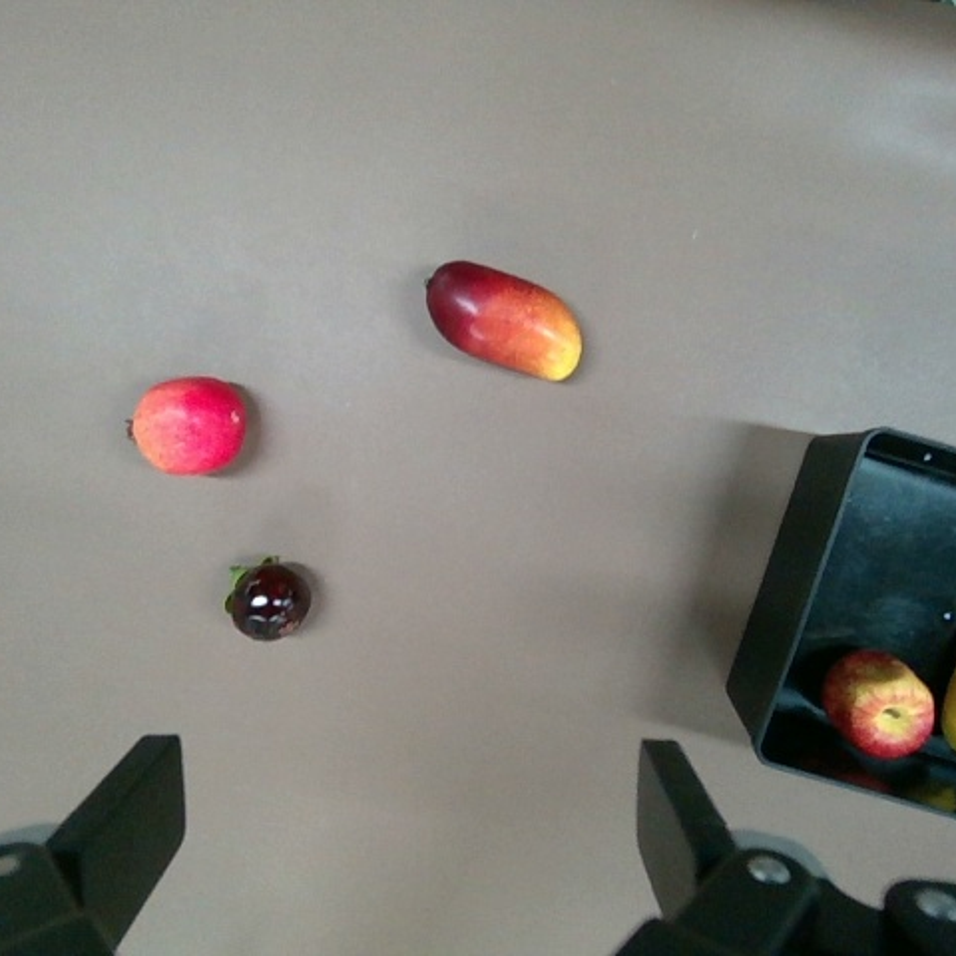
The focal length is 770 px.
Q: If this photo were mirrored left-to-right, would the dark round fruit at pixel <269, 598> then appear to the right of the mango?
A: Yes
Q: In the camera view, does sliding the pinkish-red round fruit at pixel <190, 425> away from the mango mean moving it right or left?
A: Left
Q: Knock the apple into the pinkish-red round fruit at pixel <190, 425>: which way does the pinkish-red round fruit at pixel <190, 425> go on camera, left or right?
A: Left
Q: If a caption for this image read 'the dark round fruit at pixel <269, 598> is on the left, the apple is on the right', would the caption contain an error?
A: No
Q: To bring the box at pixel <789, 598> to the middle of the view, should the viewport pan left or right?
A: Right
